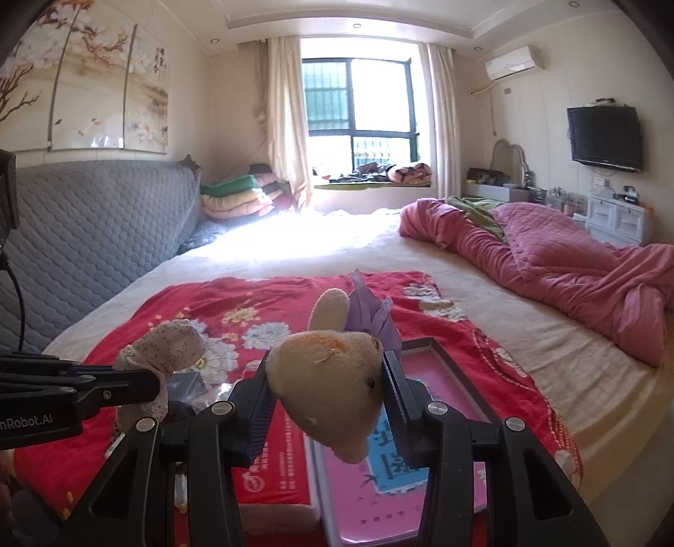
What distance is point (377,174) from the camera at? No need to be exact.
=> 10 feet
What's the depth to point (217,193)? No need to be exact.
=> 6 feet
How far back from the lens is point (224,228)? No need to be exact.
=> 6 feet
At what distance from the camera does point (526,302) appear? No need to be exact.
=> 2 feet
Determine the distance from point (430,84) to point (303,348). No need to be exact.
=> 12 feet
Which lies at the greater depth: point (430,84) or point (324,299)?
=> point (430,84)
